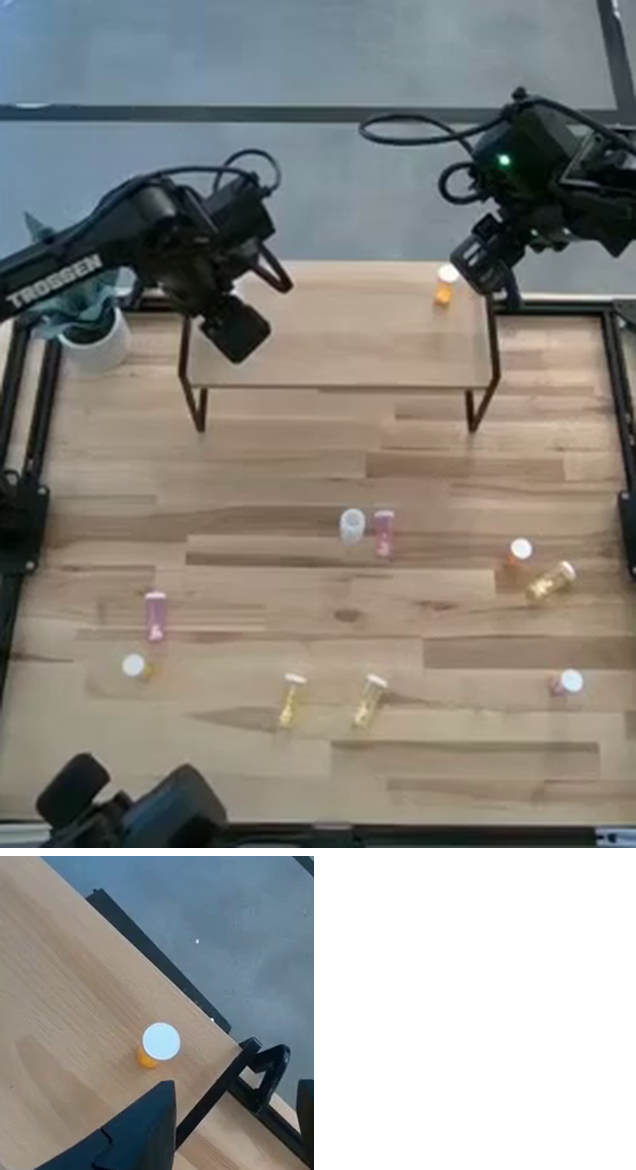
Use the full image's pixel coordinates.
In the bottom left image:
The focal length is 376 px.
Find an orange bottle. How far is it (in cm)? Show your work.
Position in the image: (159, 1045)
Edges: (159, 1022), (159, 1064)
Size in pixels = 1064 - 1022 = 42 px
Real size ≈ 2.9 cm
Distance = focal length * real size / size in pixels = 376 * 2.9 / 42 = 26.0 cm
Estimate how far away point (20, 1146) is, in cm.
27.4
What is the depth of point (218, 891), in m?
1.572
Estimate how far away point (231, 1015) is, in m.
1.446
